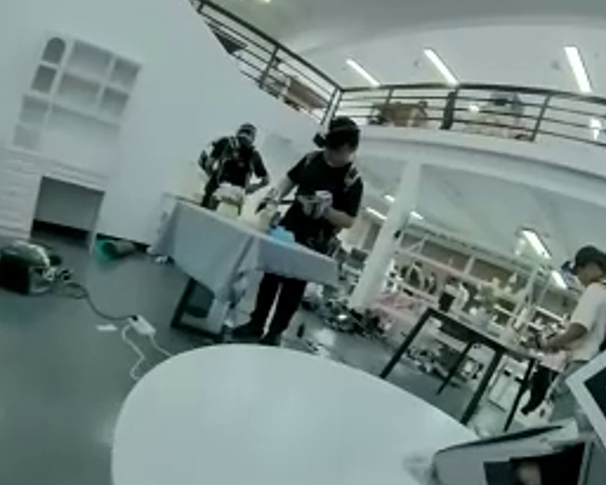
Along the camera's viewing axis, pixel column 95, row 262 is 3.0 meters out.
From the lens, pixel column 187, row 92 is about 4.1 meters away.
In camera coordinates, pixel column 187, row 333 has a depth of 2.2 meters.
The distance from the camera to pixel column 5, row 415 is 0.9 meters.
The distance from the camera to pixel column 420, row 429 is 0.5 meters.
Between pixel column 114, row 446 and pixel column 17, row 217, the nearer to the camera turns out to be pixel column 114, row 446.
